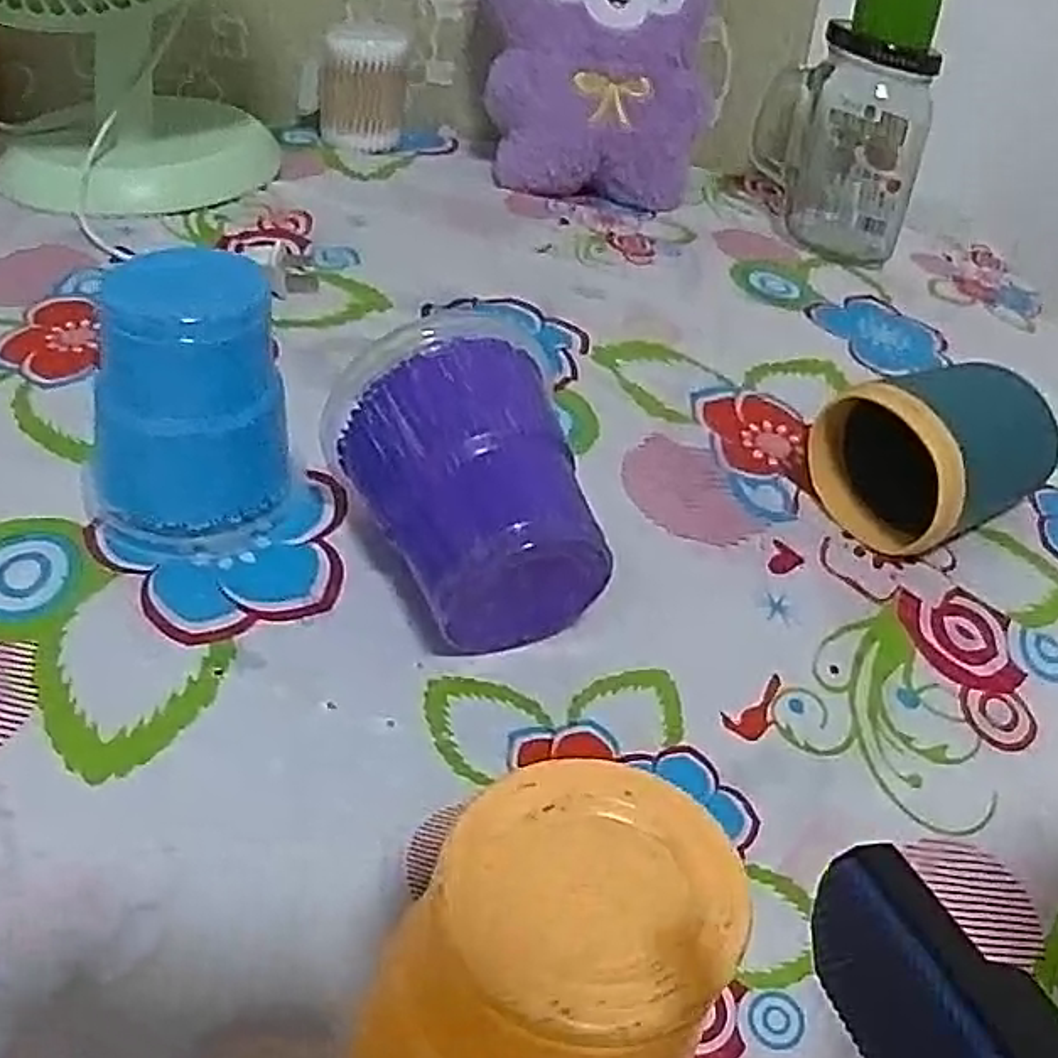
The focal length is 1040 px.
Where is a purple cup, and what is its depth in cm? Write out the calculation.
Position in the image: (478, 485)
Edge pixels: (363, 514), (570, 449)
Apparent size = sqrt((570 - 363)^2 + (514 - 449)^2) = 217 px
Physical size: about 6.4 cm
Depth = focal length * physical size / apparent size = 1040 * 6.4 / 217 = 30.7 cm
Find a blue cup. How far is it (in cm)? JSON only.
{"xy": [191, 400], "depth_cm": 30.4}
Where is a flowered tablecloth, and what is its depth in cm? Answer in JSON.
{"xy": [199, 763], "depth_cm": 26.7}
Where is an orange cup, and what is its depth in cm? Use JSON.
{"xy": [545, 1025], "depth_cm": 14.2}
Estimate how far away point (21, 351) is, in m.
0.418
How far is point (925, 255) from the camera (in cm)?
60.5
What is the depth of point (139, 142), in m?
0.561
